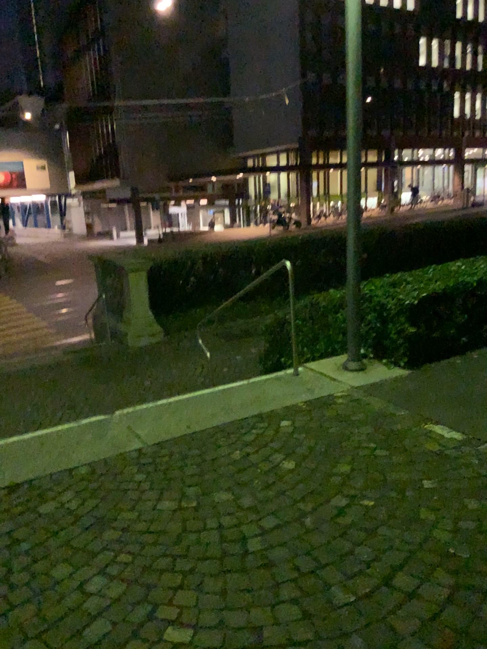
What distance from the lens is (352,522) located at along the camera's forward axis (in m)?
2.42

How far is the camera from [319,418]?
360 centimetres

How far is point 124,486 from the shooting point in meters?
2.85

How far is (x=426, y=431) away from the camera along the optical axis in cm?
328

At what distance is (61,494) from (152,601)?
1.01m

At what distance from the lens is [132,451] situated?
3.29 metres

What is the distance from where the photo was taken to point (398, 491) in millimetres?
2635

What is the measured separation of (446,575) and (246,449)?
55.7 inches

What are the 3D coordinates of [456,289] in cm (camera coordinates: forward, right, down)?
(488, 193, -26)

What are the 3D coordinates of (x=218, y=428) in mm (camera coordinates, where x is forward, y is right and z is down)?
(3557, -160, 731)

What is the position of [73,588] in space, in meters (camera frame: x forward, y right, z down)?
(2.11, -0.66, 1.06)

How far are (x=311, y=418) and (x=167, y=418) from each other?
1.00 m

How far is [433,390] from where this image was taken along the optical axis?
396 cm

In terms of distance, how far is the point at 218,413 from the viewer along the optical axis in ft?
12.5

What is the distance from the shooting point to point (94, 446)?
337 cm

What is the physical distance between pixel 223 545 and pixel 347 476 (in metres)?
0.82

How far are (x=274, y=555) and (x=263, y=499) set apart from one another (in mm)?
429

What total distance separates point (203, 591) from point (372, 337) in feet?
10.8
